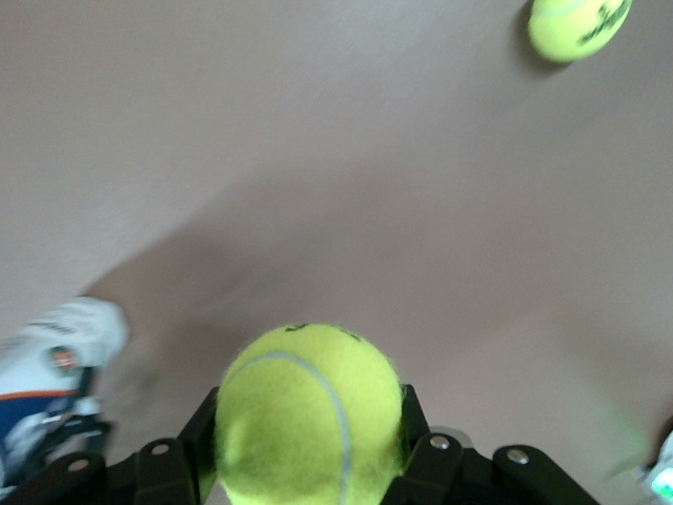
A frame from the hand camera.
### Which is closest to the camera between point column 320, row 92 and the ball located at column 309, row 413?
The ball located at column 309, row 413.

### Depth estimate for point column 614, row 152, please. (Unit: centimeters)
38.8 centimeters.

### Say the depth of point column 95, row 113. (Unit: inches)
14.6 inches.

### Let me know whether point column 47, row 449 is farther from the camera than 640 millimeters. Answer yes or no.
No.

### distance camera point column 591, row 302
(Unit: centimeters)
44.3 centimeters.

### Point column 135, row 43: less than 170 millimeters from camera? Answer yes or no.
No.

